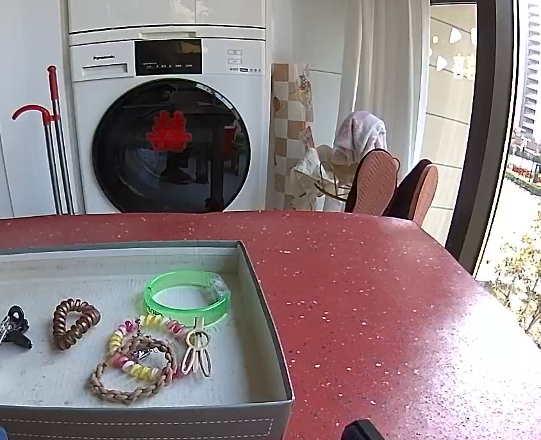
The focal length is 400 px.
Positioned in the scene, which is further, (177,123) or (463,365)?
(177,123)

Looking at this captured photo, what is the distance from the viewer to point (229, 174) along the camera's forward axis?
4.205 ft

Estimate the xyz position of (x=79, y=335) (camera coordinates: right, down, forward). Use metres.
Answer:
(-0.135, 0.080, 0.248)

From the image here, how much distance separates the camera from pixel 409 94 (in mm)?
1061

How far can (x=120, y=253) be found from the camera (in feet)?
1.195

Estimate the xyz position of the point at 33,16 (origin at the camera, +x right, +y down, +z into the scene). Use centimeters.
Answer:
(-66.2, -68.9, 96.0)

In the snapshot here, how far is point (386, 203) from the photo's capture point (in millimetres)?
927

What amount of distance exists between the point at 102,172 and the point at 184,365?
1.078 m

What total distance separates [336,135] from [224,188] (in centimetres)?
42.4

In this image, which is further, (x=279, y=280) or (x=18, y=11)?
(x=18, y=11)

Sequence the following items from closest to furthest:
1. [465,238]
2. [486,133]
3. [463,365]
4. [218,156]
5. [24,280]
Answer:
[463,365]
[24,280]
[486,133]
[465,238]
[218,156]

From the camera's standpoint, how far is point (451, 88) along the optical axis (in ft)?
4.256

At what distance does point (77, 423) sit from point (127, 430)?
0.029 meters

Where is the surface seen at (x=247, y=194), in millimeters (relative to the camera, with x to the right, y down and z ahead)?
(-77, -86, 1345)

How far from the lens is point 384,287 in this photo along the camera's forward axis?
1.344ft

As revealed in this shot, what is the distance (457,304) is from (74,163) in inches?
45.36

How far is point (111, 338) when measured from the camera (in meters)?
0.264

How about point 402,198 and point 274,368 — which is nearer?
point 274,368

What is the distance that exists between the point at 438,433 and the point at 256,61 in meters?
1.155

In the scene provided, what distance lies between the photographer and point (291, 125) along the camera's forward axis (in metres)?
1.347

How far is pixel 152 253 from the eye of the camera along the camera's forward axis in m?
0.372

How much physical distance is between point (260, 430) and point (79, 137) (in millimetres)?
1155

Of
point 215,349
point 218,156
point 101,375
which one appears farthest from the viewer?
point 218,156
